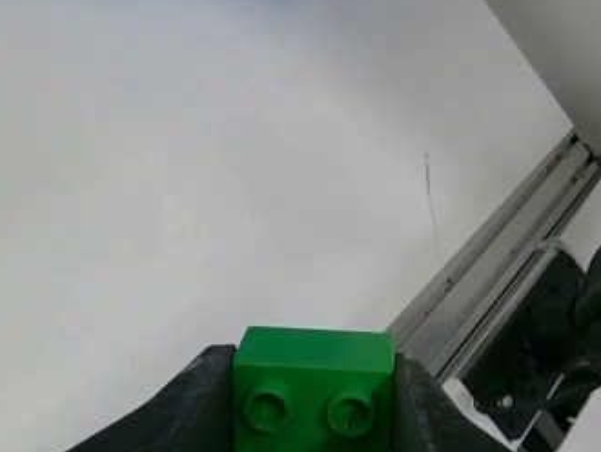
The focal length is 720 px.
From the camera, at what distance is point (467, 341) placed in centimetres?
60.6

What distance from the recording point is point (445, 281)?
2.029ft

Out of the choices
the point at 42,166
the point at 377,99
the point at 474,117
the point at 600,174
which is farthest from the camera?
the point at 600,174

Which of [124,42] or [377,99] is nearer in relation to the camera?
[124,42]

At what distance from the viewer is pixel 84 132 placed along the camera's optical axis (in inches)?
19.87

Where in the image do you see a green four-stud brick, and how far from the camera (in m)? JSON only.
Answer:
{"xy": [314, 412], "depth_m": 0.137}

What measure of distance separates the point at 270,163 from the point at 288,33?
0.419 ft

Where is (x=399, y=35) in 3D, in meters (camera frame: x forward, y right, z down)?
(0.694, 0.095, -0.180)

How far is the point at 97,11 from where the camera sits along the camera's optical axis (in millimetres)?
544

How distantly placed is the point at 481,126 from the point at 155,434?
2.155 feet

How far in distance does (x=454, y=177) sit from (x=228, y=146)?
0.742 ft

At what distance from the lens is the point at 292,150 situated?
0.585 metres

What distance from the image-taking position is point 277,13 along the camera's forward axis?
628 millimetres

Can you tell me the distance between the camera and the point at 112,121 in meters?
0.519

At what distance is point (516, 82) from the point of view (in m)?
0.758

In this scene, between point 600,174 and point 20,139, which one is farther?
point 600,174

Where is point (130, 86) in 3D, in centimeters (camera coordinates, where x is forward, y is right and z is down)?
(53.5, -12.2, -10.0)
